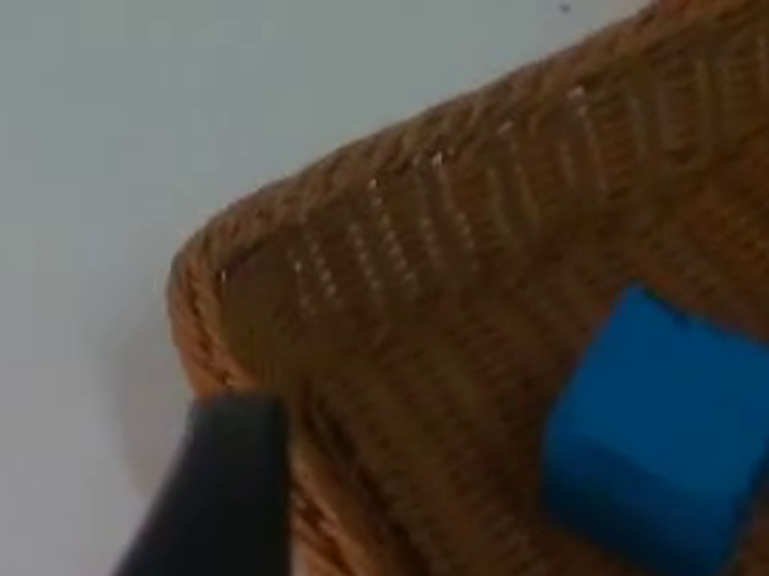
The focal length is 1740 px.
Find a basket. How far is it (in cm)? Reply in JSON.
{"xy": [417, 289], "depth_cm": 52.7}
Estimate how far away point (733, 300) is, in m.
0.525
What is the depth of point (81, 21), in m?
0.645
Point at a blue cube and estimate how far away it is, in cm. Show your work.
Location: (667, 423)
Endpoints: (611, 551), (716, 326)
Size in the image = √((716 - 611)² + (551 - 326)²) = 248 px
Real size ≈ 6.6 cm
Distance = focal length × real size / size in the image = 1740 × 6.6 / 248 = 46.3 cm
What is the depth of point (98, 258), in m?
0.569
